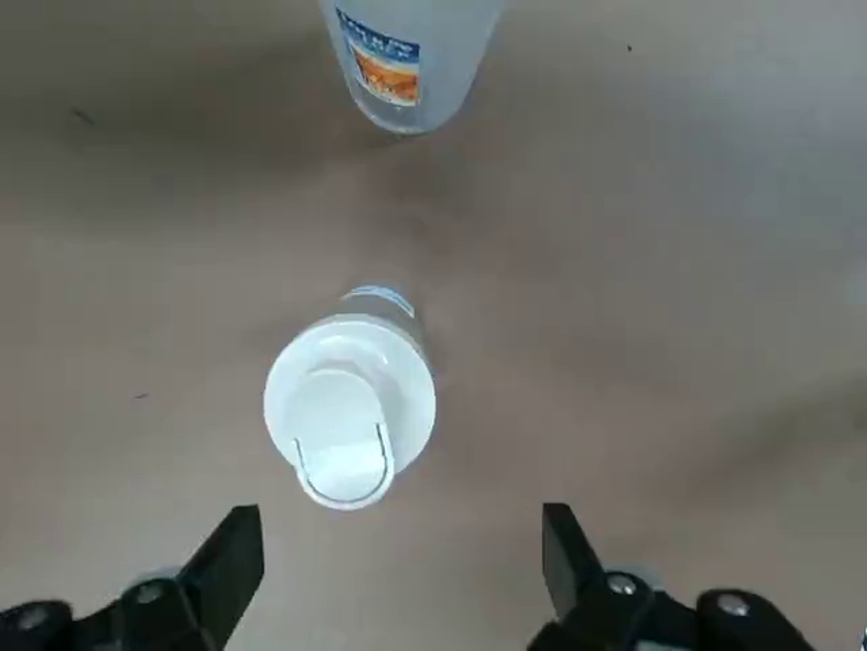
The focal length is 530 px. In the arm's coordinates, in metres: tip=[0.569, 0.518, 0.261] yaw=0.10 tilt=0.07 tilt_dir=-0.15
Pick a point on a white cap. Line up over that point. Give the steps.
White cap: at (350, 396)
Going straight down, the gripper lands at: (405, 471)
Gap right in the picture ≈ -0.016 m
Gap up in the picture ≈ 0.036 m
Picture right, in the arm's axes = (cos(yaw), sin(yaw)) = (cos(0.10), sin(0.10)) = (0.995, 0.100)
Picture up, in the arm's axes = (-sin(yaw), cos(yaw)) = (-0.100, 0.995)
Move = gap right × picture right + gap up × picture up = -0.016 × (0.995, 0.100) + 0.036 × (-0.100, 0.995) = (-0.020, 0.034) m
New position = tip + move = (0.569, 0.518) + (-0.020, 0.034) = (0.549, 0.552) m
Length of the move = √((-0.020)² + 0.034²) = 0.039 m
Lined up before the move (within 0.02 m)? 0.039 ≥ 0.02, so no
